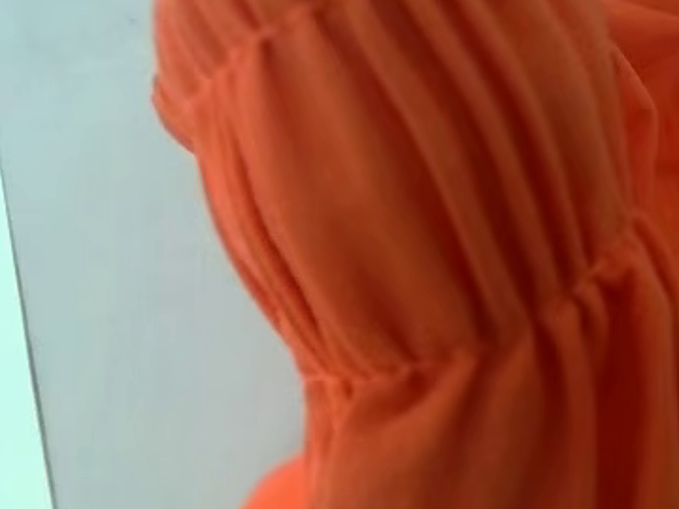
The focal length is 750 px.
The image puts the bunched elastic @ 455,310 at a depth of 70 millimeters.
The distance of the bunched elastic @ 455,310 from the surface at 200,423 is about 193 millimeters.
The depth at the surface at 200,423 is 249 millimeters.
The surface at 53,447 sits 276 millimeters from the camera.
The 3D distance between the surface at 357,215 and the surface at 53,447 comes to 241 millimeters.
The vector from the surface at 468,132 to the surface at 461,393 has a length of 25 millimeters.
